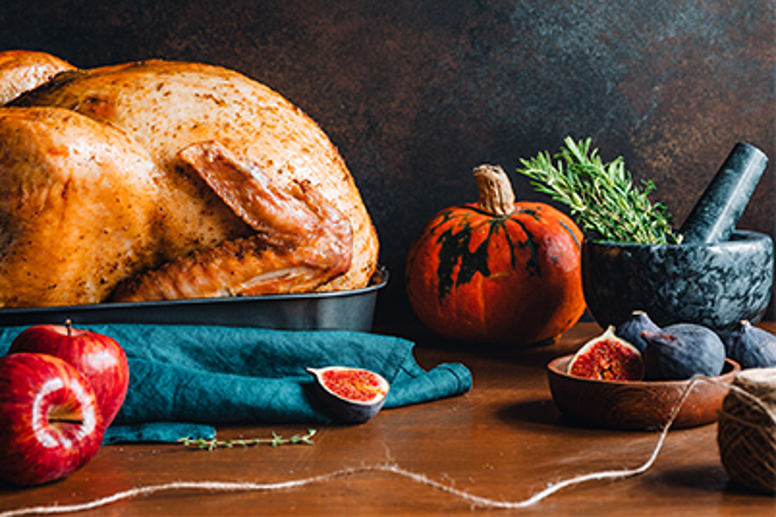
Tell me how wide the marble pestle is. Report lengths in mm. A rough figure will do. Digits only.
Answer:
30
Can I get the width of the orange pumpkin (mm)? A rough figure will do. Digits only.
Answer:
130
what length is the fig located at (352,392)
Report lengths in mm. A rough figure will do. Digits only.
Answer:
50
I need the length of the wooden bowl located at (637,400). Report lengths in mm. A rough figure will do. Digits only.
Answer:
97
